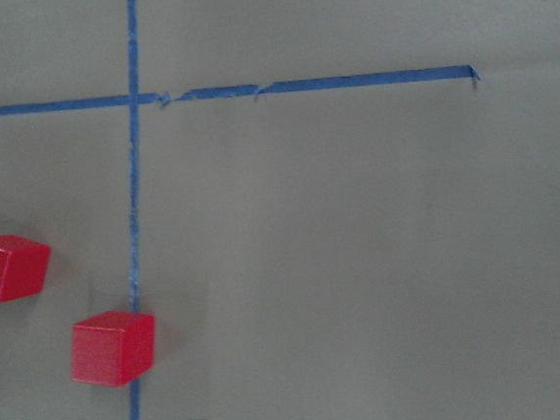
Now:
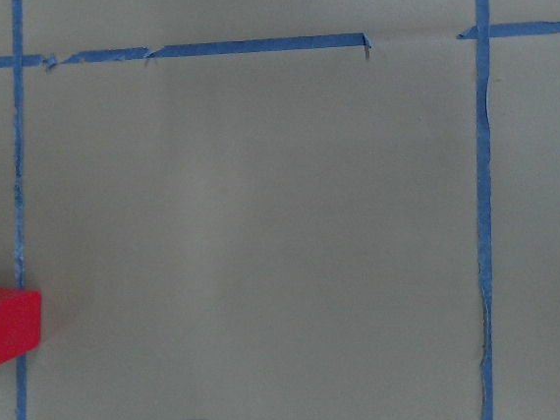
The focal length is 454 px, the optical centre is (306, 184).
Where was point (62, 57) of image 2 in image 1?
[175, 95]
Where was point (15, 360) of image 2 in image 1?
[132, 380]
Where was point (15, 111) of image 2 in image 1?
[131, 145]
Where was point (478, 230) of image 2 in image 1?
out of view
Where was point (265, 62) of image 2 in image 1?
[372, 95]
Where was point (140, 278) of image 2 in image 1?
[250, 304]
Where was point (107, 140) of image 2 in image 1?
[218, 171]
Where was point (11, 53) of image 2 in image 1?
[127, 92]
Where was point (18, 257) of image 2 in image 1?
[132, 282]
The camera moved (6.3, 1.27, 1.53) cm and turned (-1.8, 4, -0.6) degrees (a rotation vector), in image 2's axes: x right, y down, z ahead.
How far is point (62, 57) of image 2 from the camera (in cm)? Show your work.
Same point in image 1: (175, 95)
Lens distortion: small
With the camera's turn undone = (175, 95) rotated by (1.8, -4, 0.6) degrees = (140, 76)
Shift in x = 140 - 62 = 78 px
Pixels from centre = 140 - 306 = -166 px
Depth = (focal length * move right - pixels from centre * move ahead) / shift = (454 * 6.3 - (-166) * 1.53) / 78 = (2860.2 - (-253.98)) / 78 = 3114.18 / 78 = 39.9 cm
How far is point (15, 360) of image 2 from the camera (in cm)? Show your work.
Same point in image 1: (132, 380)
Lens distortion: small
With the camera's turn undone = (132, 380) rotated by (1.8, -4, 0.6) degrees = (95, 367)
Shift in x = 95 - 15 = 80 px
Pixels from centre = 95 - 306 = -211 px
Depth = (focal length * move right - pixels from centre * move ahead) / shift = (454 * 6.3 - (-211) * 1.53) / 80 = (2860.2 - (-322.83)) / 80 = 3183.03 / 80 = 39.8 cm
